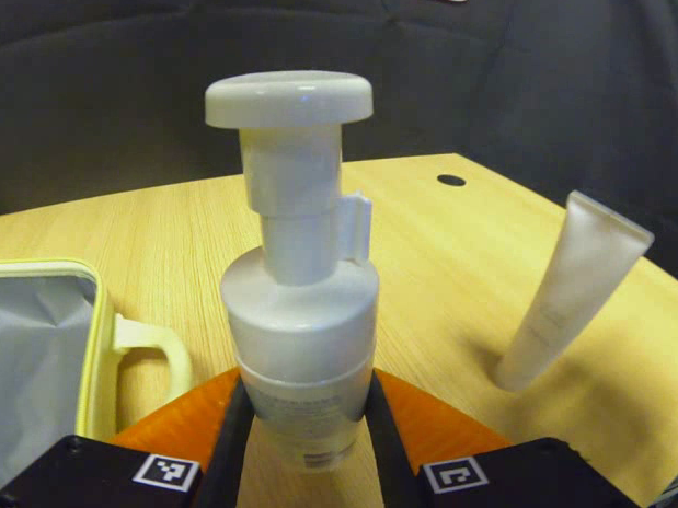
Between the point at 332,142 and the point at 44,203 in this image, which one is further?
the point at 44,203

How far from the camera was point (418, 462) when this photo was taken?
77 millimetres

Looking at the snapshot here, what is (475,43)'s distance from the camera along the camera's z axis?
0.567 metres

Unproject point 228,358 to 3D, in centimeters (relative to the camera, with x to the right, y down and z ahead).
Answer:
(-9.0, 10.1, 27.1)

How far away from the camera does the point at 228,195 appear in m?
0.532

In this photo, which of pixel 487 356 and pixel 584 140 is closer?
pixel 487 356

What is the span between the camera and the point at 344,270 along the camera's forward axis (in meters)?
0.097

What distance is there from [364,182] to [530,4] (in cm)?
64.5

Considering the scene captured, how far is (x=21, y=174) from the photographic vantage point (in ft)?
1.296

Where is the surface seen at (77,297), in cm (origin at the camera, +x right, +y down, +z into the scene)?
(-25.3, 5.4, 27.1)

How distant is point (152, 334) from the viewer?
0.750 ft

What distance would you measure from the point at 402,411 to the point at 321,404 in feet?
0.097

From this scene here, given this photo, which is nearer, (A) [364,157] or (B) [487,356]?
(B) [487,356]

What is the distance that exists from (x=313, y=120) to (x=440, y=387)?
0.842 feet

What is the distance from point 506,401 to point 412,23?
652 mm

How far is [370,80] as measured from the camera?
549 mm

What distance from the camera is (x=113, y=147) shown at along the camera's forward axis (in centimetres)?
45.5
